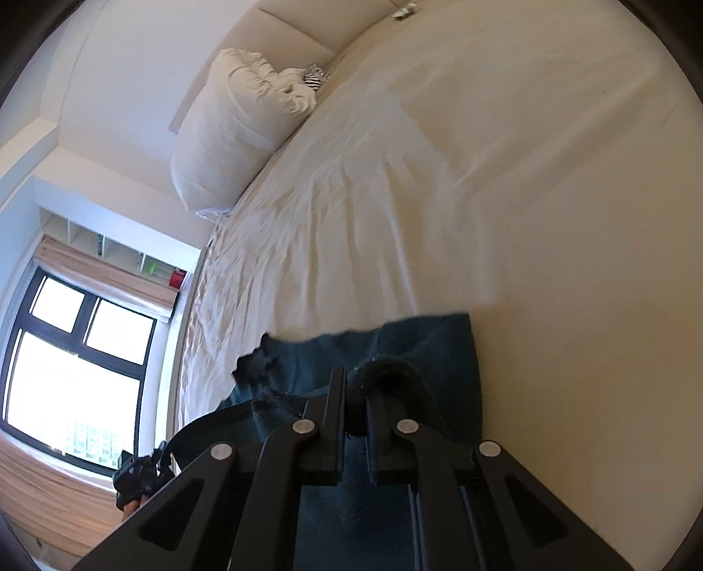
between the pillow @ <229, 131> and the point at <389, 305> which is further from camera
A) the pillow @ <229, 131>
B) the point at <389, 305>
A
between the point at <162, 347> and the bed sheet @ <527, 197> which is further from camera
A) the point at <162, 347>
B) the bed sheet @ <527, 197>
A
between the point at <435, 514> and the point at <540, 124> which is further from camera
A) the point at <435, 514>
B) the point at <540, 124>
B
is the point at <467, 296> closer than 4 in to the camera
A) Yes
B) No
B
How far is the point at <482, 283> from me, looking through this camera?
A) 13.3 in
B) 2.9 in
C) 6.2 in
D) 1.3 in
C
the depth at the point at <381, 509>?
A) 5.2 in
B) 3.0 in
A
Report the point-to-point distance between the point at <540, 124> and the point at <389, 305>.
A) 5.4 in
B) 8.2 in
B
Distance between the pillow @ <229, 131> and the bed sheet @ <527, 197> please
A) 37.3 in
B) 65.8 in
A
